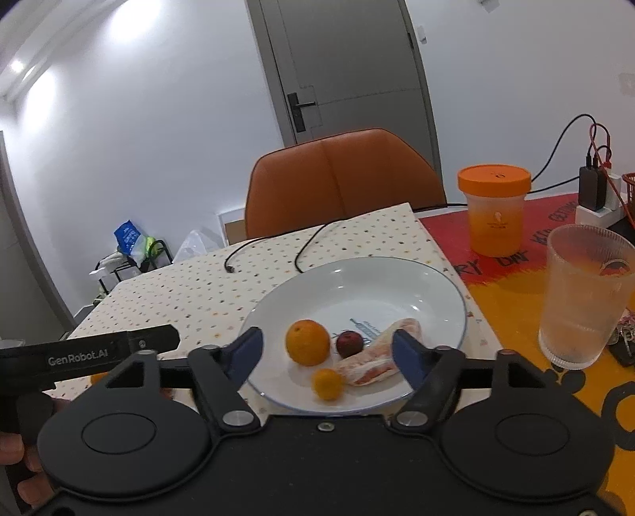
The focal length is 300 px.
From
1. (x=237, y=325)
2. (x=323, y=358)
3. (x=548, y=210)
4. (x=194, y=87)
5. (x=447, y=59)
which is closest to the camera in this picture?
(x=323, y=358)

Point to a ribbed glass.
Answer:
(584, 293)

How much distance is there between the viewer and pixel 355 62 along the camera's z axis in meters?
1.338

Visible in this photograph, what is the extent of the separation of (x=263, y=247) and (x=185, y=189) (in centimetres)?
141.5

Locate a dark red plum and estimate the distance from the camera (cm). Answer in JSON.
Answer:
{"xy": [349, 343], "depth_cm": 24.2}

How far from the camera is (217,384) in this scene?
69 mm

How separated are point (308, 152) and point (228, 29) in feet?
4.236

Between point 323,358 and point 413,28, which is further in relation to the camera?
point 413,28

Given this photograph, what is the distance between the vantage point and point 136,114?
1408 mm

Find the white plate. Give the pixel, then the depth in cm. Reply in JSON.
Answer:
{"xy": [357, 285], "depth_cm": 32.3}

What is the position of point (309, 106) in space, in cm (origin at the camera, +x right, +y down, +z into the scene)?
(-9.1, -84.3, 145.2)

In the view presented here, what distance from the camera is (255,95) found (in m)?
1.423

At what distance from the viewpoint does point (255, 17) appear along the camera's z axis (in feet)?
3.903

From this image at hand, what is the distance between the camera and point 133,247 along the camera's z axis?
162.0 cm

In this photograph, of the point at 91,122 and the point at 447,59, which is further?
the point at 91,122

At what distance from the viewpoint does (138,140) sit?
1.486m

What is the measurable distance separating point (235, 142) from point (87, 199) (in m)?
1.270

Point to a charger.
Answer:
[593,194]

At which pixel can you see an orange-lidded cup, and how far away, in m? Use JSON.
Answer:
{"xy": [495, 209], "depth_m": 0.307}

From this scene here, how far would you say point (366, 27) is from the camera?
4.065 ft

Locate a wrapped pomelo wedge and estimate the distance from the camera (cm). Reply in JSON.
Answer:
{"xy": [377, 359], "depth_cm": 21.7}

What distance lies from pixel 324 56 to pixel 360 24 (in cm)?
29.2

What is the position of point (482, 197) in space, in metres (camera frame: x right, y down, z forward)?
(0.183, -0.076, 0.309)
